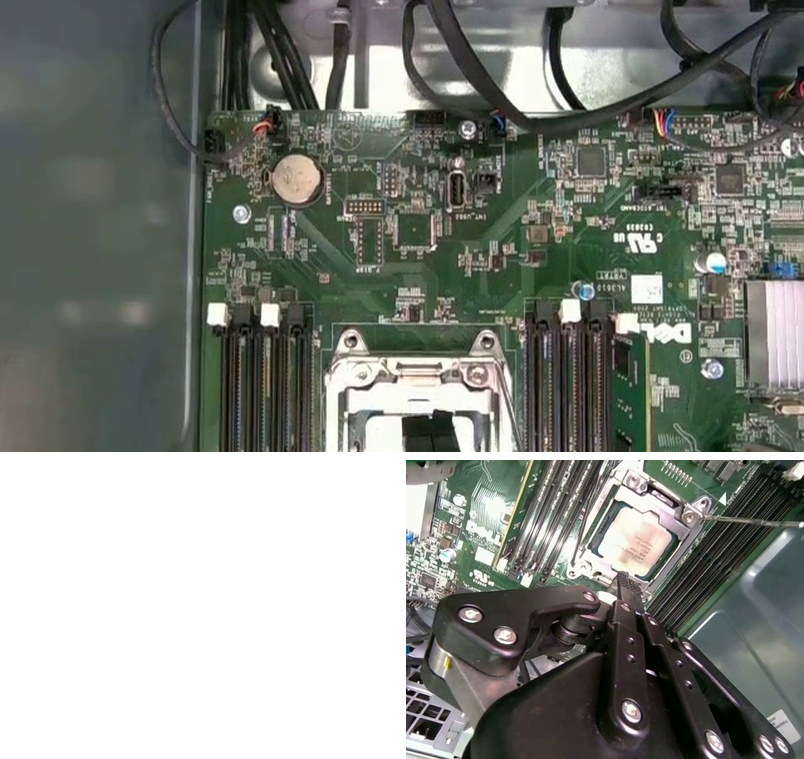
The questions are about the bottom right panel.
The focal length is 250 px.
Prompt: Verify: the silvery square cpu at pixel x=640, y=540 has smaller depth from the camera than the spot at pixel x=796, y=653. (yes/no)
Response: no

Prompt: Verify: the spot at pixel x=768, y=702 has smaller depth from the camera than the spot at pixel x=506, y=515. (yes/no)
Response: yes

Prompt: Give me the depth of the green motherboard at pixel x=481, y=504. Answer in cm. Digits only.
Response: 17.2

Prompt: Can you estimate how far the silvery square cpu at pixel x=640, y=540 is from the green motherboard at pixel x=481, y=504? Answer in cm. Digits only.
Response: 11.5

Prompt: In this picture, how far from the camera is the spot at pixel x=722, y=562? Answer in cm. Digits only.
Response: 19.1

